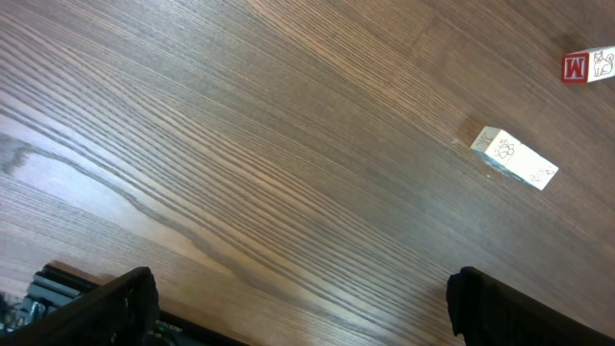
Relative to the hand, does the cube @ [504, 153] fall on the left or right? right
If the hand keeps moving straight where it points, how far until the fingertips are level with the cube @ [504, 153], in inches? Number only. 9
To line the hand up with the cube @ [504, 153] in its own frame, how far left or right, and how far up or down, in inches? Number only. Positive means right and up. 8, -2
